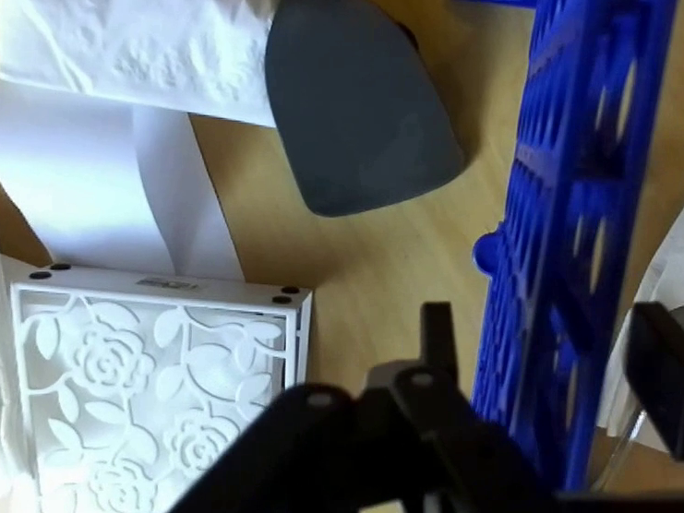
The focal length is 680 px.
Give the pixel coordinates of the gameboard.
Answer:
(556,228)

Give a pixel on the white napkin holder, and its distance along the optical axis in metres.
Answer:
(113, 363), 0.405 metres

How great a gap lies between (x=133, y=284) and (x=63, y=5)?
148mm

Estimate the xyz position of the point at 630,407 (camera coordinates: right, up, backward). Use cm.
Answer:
(16.4, -8.6, -36.9)

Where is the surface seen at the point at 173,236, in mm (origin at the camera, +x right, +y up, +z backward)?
(-96, 11, -407)

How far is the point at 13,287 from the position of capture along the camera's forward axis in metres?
0.40

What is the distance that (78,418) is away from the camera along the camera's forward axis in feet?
1.37

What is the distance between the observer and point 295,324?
38.0cm

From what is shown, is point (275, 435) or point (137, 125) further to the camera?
point (137, 125)

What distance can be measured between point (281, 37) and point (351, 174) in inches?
3.08

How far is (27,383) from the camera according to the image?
0.41 metres

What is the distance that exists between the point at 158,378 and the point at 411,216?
173 millimetres

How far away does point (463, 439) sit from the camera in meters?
0.10

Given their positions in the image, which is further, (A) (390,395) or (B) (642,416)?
(B) (642,416)

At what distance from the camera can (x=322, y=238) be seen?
404mm

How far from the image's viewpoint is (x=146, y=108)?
1.223 feet

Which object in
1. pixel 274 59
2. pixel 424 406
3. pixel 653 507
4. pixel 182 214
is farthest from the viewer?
pixel 182 214

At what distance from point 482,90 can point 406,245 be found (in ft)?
0.32

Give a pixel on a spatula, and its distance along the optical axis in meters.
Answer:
[362,99], 0.350 meters

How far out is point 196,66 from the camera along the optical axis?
355 millimetres
